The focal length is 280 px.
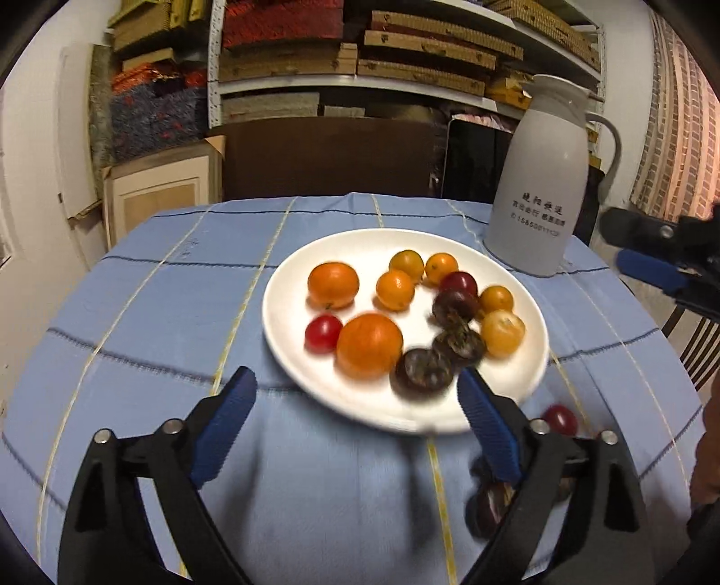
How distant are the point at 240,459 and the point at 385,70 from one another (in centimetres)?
116.6

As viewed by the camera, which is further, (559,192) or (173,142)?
(173,142)

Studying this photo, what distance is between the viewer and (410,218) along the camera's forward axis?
1.509 feet

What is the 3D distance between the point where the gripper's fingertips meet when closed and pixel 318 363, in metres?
0.08

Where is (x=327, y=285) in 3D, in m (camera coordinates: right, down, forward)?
(-0.023, -0.009, 0.231)

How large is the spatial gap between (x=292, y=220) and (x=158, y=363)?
302 mm

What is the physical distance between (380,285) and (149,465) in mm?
222

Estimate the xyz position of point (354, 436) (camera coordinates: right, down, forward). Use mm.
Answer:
(-1, 93, 168)

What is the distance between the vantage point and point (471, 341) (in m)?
0.20

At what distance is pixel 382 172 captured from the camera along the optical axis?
101.4cm

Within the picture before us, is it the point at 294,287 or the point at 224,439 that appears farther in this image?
the point at 294,287

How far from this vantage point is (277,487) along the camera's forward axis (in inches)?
5.32

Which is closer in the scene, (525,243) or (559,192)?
(559,192)

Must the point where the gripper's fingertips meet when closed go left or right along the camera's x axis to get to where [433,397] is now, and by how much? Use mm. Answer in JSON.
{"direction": "right", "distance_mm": 55}

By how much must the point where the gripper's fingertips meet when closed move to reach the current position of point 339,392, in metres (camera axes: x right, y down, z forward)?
(-0.011, 0.031, 0.051)

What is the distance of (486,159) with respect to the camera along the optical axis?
97.1cm

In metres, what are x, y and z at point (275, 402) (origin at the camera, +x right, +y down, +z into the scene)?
(-0.058, 0.077, 0.184)

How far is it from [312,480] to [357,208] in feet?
1.40

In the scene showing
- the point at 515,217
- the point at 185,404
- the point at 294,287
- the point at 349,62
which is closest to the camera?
the point at 185,404

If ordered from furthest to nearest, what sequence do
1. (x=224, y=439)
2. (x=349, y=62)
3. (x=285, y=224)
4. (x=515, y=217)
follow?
(x=349, y=62), (x=285, y=224), (x=515, y=217), (x=224, y=439)

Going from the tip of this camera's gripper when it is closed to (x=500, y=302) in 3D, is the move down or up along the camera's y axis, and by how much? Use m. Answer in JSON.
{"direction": "up", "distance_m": 0.029}

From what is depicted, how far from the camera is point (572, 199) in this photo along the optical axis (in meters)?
0.28

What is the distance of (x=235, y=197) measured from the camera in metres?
0.98

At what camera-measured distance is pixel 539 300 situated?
0.984 ft

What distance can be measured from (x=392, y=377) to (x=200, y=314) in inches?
7.70

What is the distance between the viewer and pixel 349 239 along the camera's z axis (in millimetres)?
319

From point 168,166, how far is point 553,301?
126.2 cm
